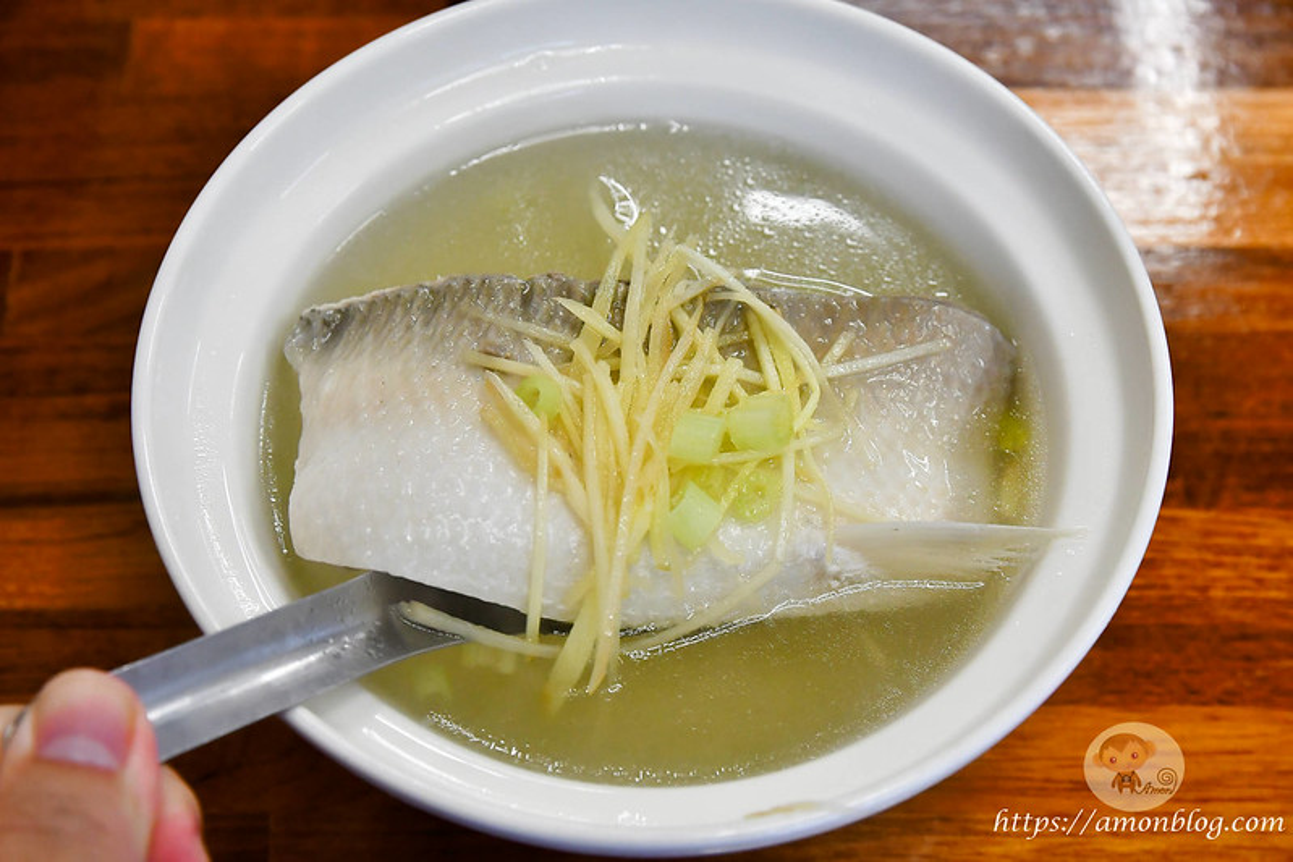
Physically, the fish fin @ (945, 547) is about 1.9in in length.
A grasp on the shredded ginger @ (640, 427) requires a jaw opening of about 2.8in.
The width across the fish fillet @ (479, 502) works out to 2.8in.
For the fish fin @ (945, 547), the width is 0.5in.
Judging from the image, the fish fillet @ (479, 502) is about 5.7in long.
